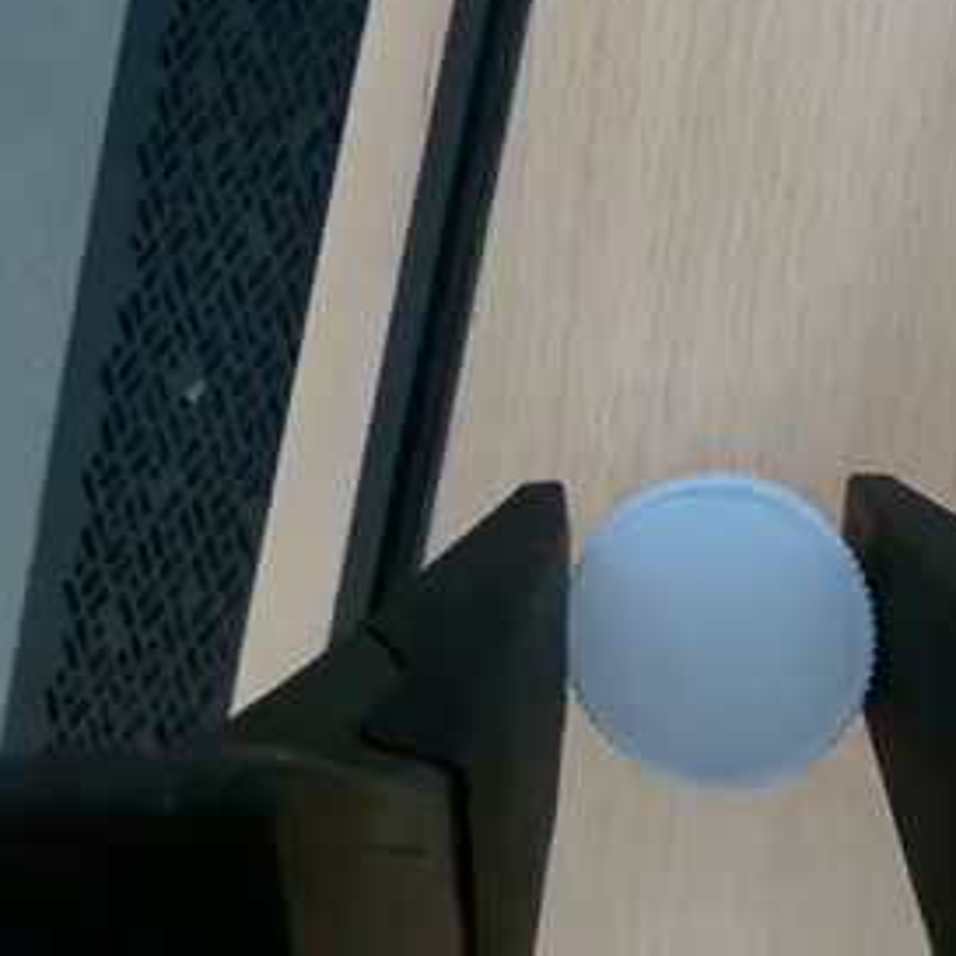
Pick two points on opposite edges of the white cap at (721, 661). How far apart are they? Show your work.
True size ≈ 2.5 cm
Opposite edges: (721, 474), (721, 786)
Apparent size = 786 - 474 = 312 px
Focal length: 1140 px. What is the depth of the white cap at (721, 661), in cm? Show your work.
Distance from the camera = focal length * true size / apparent size = 1140 * 2.5 / 312 = 9.1 cm
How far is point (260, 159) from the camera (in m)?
0.528
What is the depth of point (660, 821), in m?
0.155
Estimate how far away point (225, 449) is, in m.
0.521
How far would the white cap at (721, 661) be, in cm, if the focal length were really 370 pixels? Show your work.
Distance from the camera = focal length * true size / apparent size = 370 * 2.5 / 312 = 3.0 cm
